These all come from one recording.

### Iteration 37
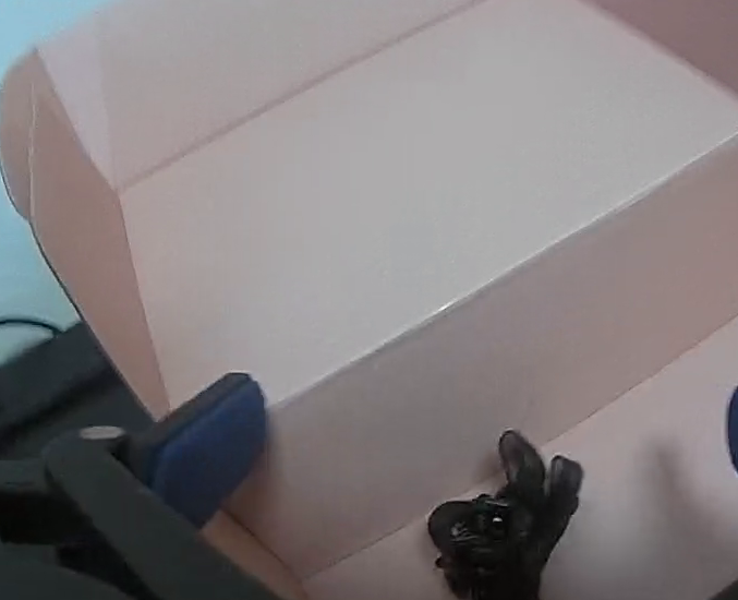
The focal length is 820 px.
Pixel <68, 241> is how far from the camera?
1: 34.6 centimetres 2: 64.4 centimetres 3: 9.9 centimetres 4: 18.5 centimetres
4
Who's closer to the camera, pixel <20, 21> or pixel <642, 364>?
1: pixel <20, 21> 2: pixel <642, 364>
2
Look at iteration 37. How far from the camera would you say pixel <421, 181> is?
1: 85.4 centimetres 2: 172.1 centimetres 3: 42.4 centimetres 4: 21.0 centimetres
4
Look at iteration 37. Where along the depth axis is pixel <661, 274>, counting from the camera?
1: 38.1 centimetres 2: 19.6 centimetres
2

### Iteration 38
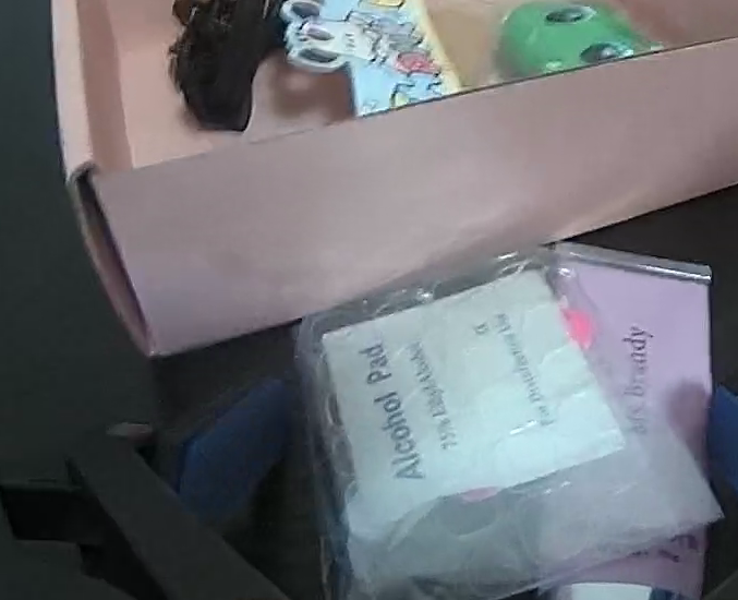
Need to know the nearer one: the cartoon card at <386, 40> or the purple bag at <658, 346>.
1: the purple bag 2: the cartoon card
1
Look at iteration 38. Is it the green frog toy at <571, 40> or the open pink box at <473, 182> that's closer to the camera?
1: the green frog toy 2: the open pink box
2

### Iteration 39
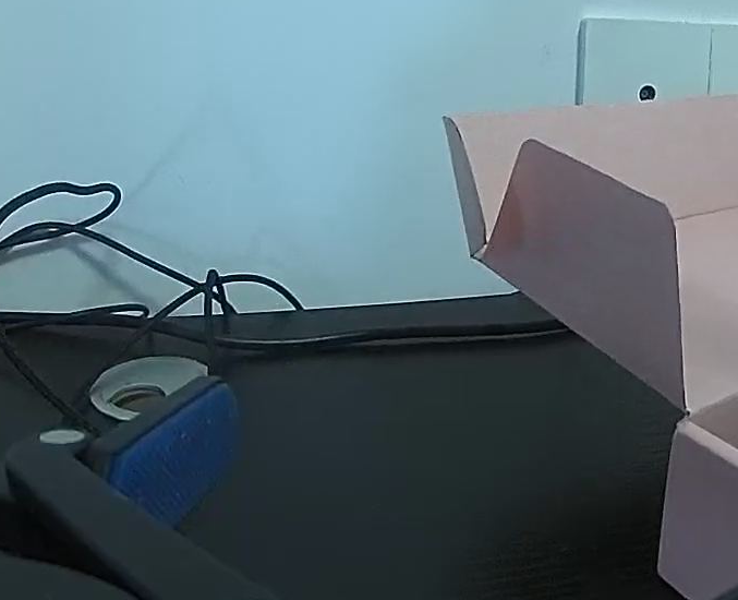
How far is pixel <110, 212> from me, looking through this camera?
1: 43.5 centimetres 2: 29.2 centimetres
1
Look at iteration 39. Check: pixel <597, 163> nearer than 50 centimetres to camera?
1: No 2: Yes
2
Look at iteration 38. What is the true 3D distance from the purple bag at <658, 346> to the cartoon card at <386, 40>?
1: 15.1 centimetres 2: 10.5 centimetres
2

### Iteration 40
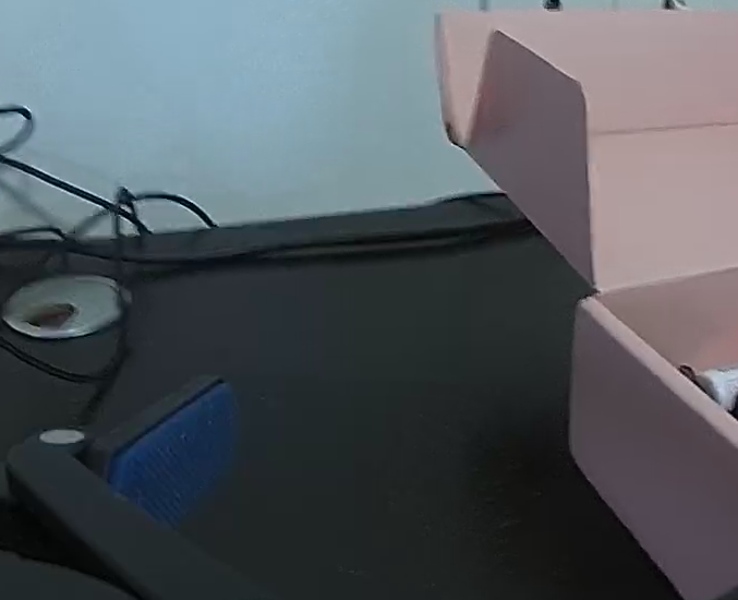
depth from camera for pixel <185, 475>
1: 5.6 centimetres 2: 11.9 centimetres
2
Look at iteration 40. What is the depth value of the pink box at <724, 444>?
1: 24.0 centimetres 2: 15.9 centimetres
2
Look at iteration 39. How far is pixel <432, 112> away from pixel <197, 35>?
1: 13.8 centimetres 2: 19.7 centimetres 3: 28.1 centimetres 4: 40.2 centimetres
1
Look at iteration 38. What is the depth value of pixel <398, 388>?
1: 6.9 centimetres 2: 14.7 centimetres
2
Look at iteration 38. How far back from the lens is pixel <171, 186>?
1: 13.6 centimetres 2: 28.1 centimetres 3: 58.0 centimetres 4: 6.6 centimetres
1
